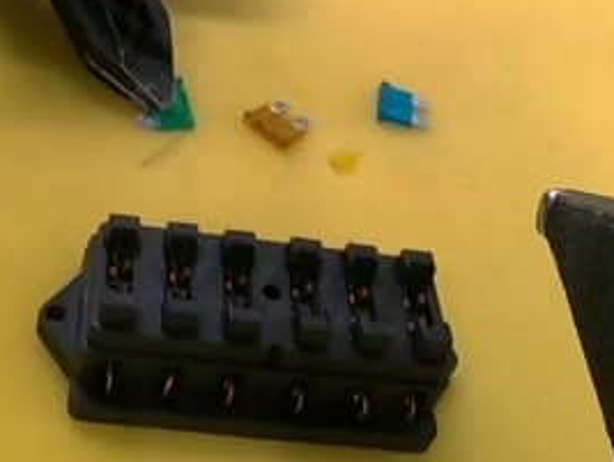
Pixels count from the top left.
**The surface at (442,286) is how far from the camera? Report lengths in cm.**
28.6 cm

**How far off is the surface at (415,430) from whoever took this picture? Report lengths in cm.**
23.9 cm

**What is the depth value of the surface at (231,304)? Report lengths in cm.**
22.0 cm

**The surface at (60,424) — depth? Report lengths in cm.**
22.5 cm

